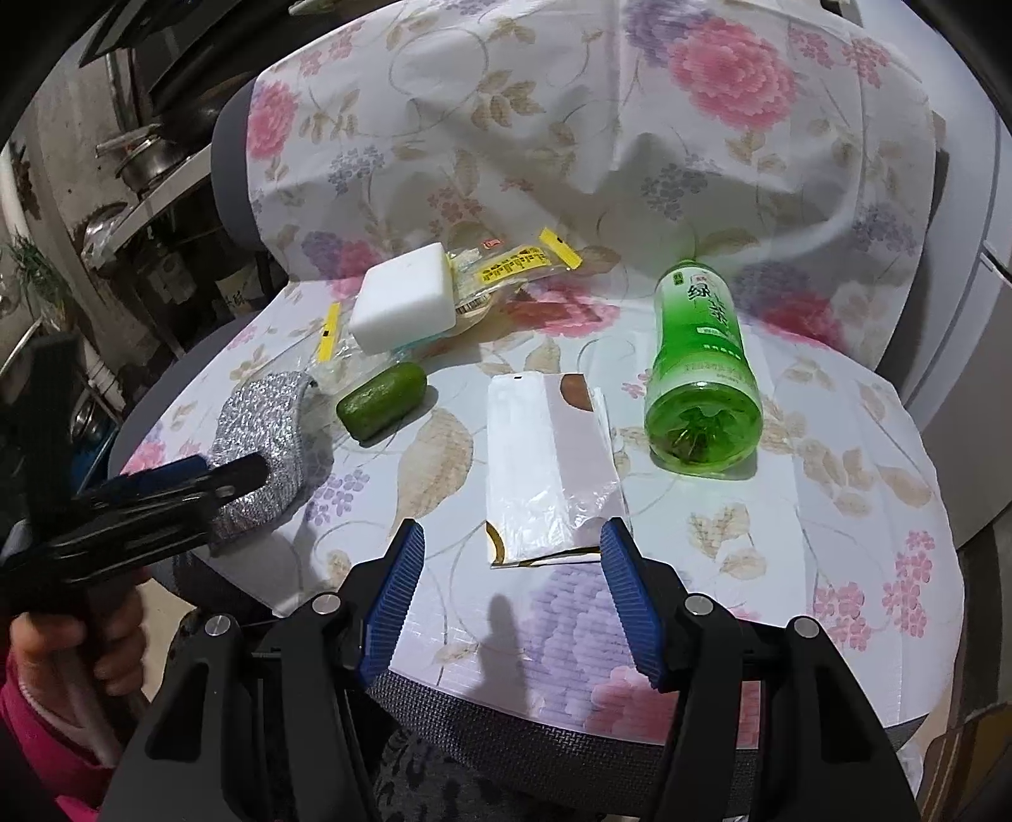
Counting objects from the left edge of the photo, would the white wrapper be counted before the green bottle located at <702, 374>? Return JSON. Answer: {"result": "yes"}
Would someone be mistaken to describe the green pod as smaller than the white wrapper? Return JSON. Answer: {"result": "no"}
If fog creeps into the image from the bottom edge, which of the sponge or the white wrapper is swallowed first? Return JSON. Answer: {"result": "the white wrapper"}
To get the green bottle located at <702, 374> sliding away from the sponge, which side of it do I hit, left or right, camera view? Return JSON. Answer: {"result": "left"}
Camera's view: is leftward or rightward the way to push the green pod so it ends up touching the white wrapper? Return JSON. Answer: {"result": "rightward"}
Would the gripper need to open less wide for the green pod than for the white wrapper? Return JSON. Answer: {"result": "yes"}
